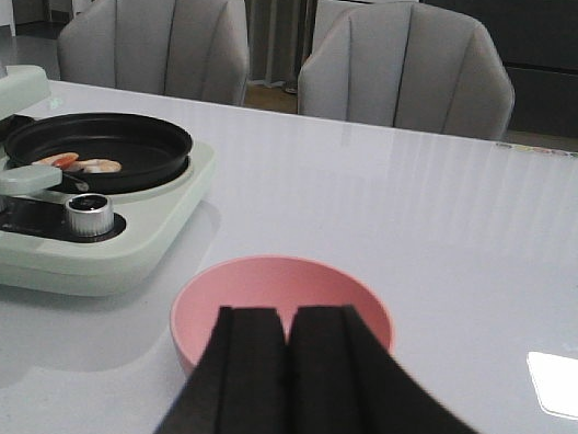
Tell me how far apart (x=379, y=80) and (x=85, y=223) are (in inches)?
40.99

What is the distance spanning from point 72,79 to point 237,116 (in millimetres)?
666

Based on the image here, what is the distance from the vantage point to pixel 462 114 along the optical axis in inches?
48.59

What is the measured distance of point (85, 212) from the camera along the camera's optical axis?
0.373 meters

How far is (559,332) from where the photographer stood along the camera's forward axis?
1.449 feet

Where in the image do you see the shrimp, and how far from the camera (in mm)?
(78, 162), 483 mm

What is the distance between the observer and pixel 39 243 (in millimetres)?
367

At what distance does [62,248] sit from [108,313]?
6.5cm

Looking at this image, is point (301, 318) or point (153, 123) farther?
point (153, 123)

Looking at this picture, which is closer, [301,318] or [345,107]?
[301,318]

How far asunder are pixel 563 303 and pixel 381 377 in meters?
0.458

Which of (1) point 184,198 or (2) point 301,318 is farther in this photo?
(1) point 184,198

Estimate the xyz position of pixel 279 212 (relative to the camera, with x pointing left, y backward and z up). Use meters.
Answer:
(0.010, -0.580, 0.005)

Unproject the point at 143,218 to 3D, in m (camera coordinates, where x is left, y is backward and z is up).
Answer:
(0.112, -0.413, -0.001)

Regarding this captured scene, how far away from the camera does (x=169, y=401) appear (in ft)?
1.106

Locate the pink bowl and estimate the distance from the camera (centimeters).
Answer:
(280, 297), 38.8 centimeters

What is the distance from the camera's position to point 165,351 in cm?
37.5

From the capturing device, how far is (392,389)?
0.267 ft

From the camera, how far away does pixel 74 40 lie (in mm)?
1296
